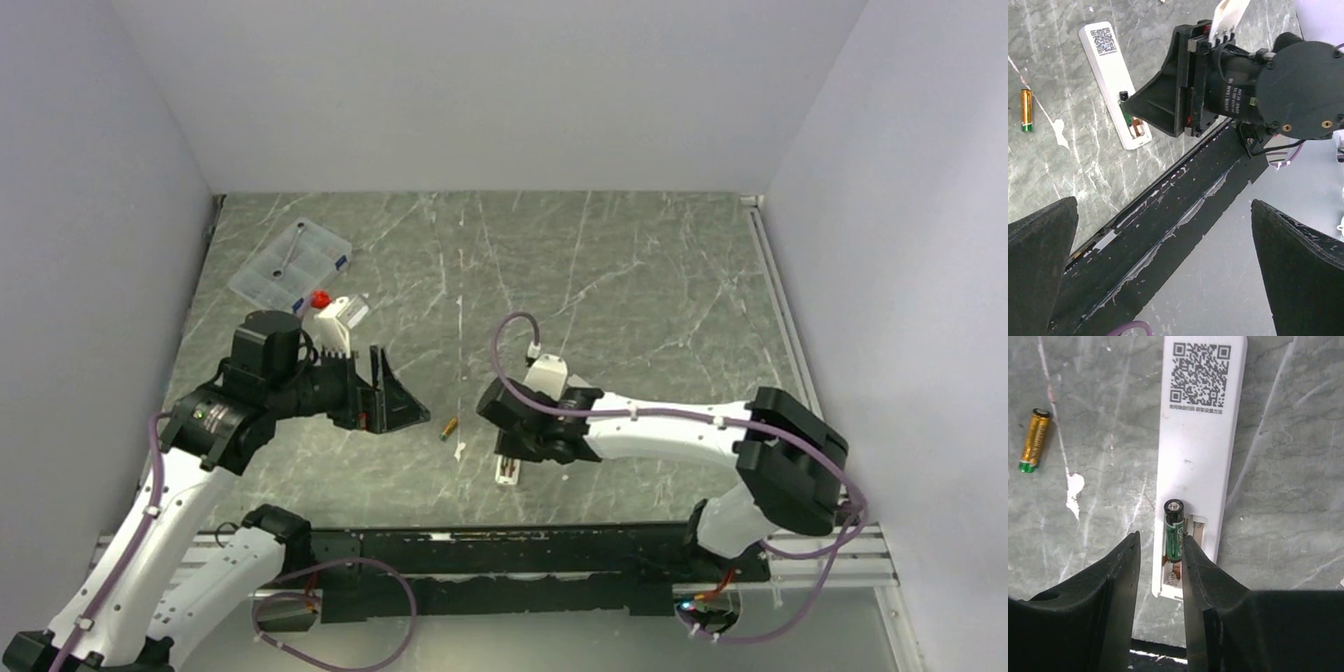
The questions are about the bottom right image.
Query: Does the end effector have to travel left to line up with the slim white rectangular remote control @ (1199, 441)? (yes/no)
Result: no
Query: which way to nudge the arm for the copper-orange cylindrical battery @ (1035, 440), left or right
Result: left
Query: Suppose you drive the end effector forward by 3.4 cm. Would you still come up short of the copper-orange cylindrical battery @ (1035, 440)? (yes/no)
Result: yes
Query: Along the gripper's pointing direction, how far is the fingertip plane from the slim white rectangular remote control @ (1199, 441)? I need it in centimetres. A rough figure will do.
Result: around 3 cm
